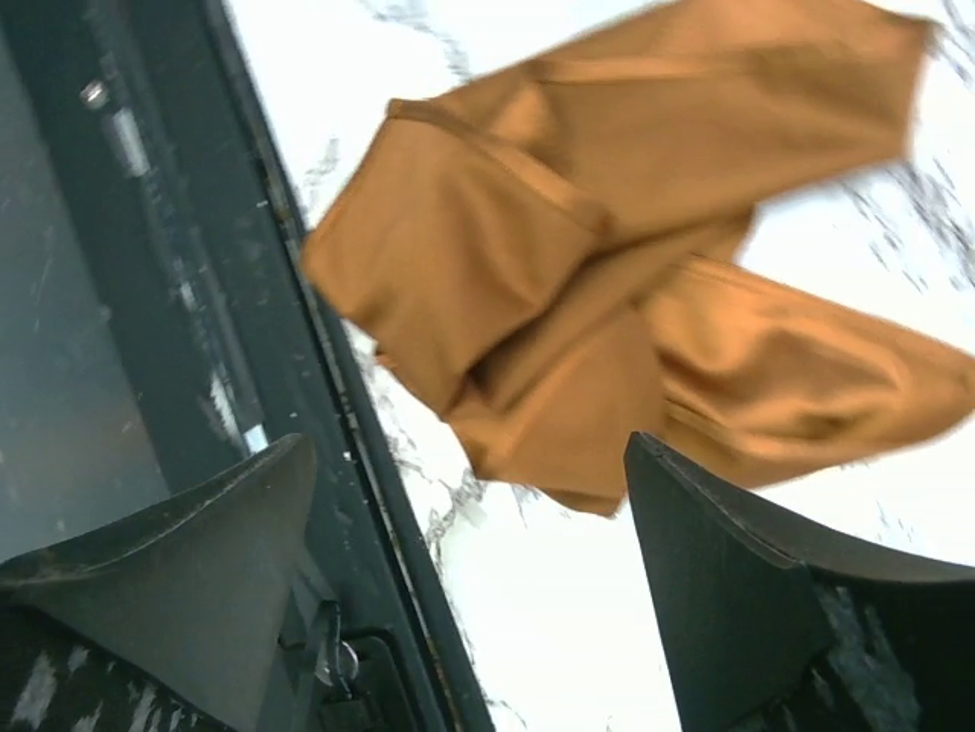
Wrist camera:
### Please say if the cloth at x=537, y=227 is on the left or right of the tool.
right

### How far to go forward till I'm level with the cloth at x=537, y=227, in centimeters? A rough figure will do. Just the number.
9

